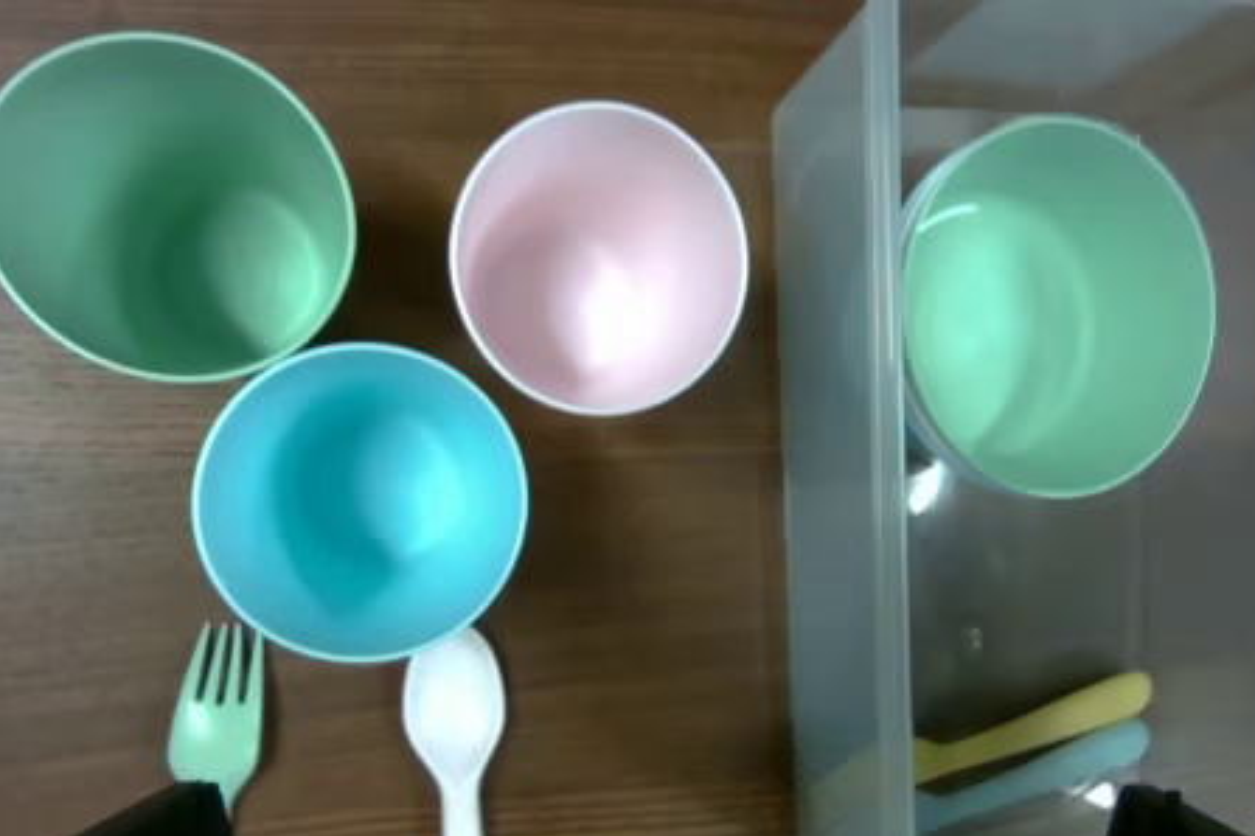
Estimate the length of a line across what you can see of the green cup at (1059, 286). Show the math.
Actual size ≈ 12.0 cm
Opposite edges: (1059, 116), (1059, 497)
Size in the image = 497 - 116 = 381 px
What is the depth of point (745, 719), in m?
0.34
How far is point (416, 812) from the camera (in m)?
0.31
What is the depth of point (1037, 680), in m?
0.37
